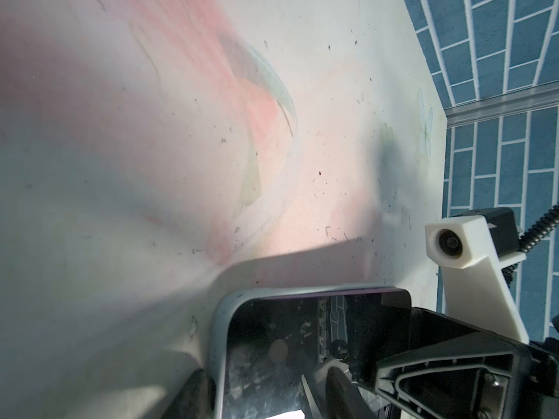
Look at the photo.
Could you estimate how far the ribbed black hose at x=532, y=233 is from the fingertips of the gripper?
180 mm
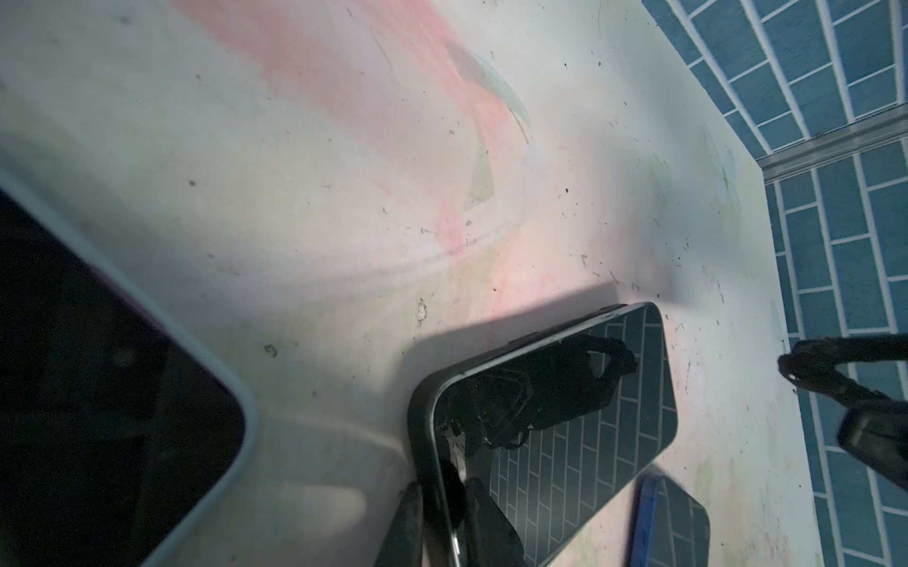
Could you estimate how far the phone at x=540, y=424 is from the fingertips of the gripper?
45 mm
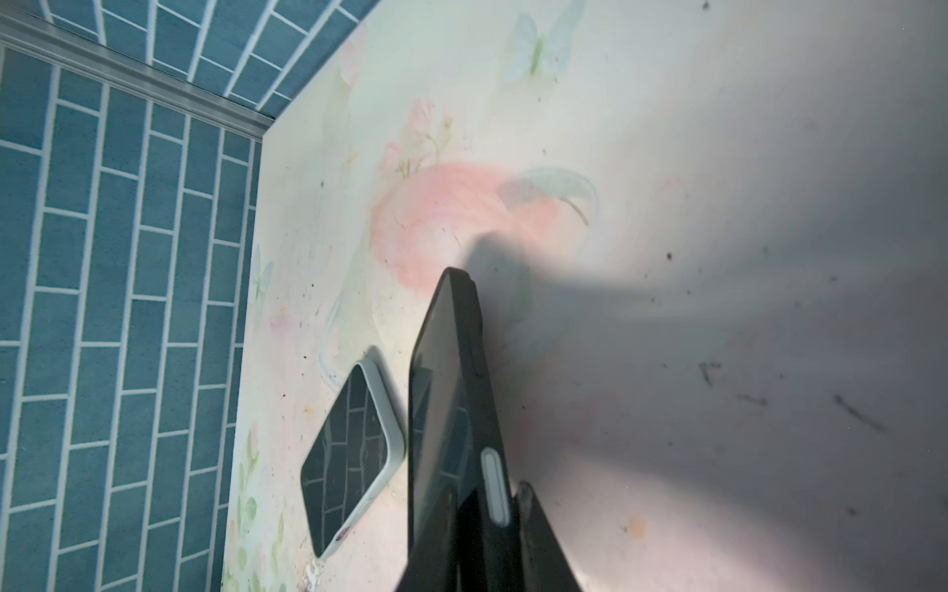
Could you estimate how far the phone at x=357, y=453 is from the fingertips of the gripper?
155 mm
